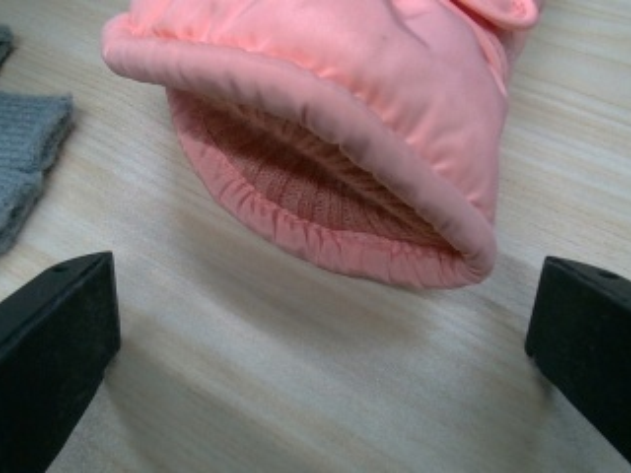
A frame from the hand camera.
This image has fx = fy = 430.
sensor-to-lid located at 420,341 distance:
no lid in this image
est. distance the spot at pixel 16,347 to the spot at pixel 190,241:
59 mm
more remote of the spot at pixel 288,207 and the spot at pixel 298,117:
the spot at pixel 288,207
pink padded glove (x, y):
336,127
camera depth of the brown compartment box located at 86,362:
no brown compartment box in this image
